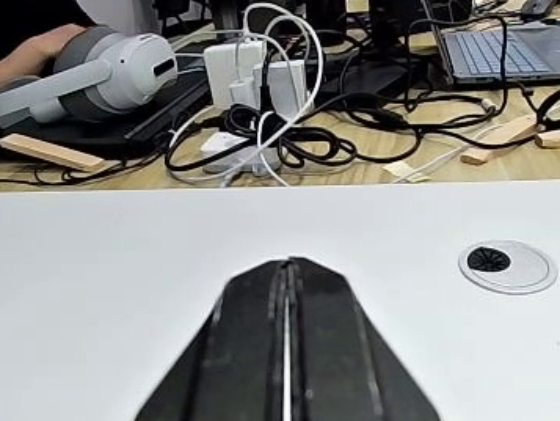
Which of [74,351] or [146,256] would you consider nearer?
[74,351]

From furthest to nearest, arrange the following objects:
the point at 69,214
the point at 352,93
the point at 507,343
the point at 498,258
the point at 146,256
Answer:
1. the point at 352,93
2. the point at 69,214
3. the point at 146,256
4. the point at 498,258
5. the point at 507,343

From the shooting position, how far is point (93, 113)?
2.052ft

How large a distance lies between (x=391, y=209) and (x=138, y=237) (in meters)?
0.206

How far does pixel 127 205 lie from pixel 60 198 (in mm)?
81

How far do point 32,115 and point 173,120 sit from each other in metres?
0.189

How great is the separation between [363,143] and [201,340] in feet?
1.559

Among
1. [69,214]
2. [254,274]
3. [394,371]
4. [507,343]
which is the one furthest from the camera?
[69,214]

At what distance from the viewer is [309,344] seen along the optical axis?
0.067 m

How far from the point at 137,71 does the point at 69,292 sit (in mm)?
362

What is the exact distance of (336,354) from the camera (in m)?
0.065

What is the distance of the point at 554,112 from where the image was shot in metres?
0.515

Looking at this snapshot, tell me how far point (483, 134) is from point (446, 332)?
0.979ft

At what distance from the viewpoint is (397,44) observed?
30.87 inches

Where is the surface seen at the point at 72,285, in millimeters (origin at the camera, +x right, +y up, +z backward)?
(-150, -54, -344)

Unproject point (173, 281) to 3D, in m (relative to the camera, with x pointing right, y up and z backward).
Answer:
(-0.075, -0.050, -0.331)

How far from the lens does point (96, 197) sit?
47.0 cm

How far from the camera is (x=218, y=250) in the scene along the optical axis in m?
0.357

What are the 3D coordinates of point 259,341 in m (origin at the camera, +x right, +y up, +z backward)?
(-0.003, -0.019, -0.068)

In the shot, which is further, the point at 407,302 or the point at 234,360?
the point at 407,302

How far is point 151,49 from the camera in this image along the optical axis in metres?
0.644

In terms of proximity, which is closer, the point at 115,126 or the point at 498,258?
the point at 498,258

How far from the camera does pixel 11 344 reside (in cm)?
29.6
